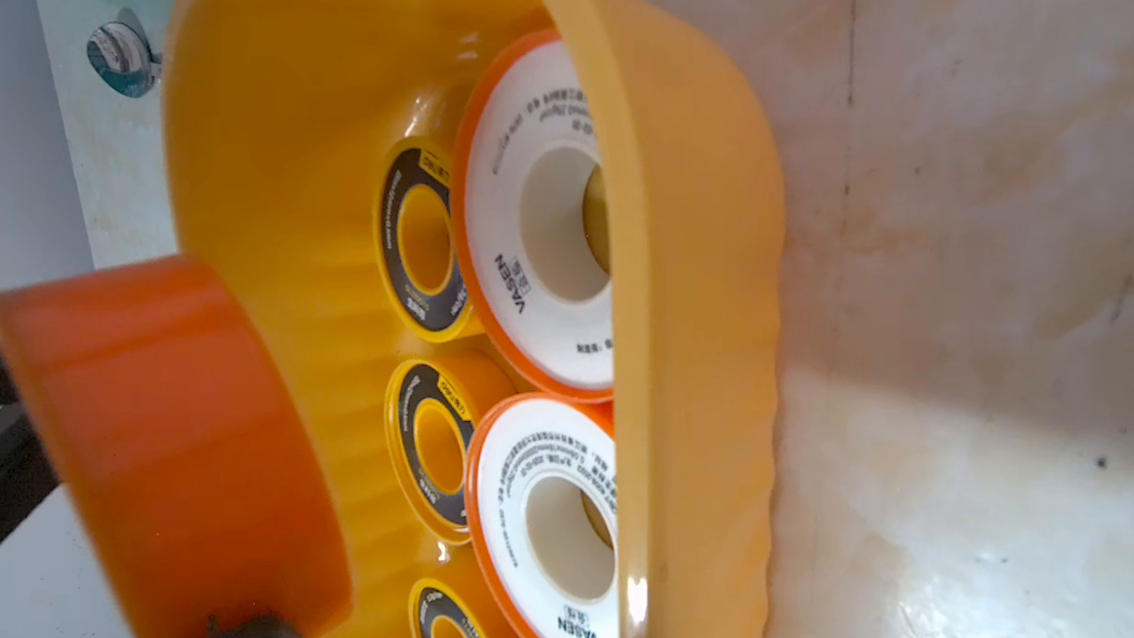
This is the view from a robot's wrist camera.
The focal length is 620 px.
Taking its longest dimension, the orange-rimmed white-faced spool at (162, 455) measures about 0.055 meters.
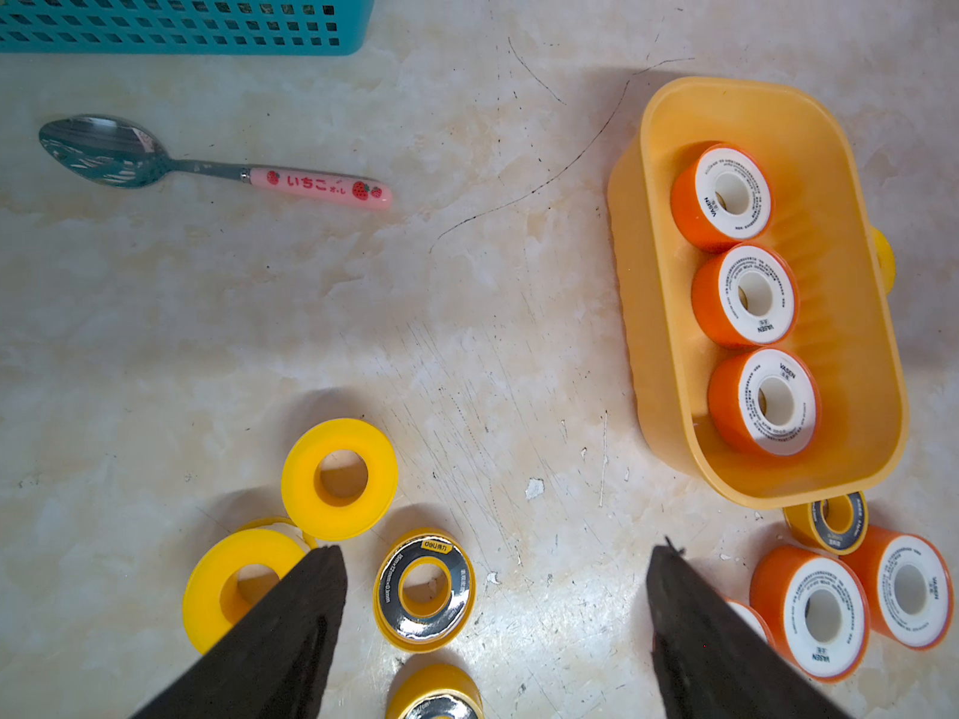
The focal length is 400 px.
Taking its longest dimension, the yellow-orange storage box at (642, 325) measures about 0.242 meters.
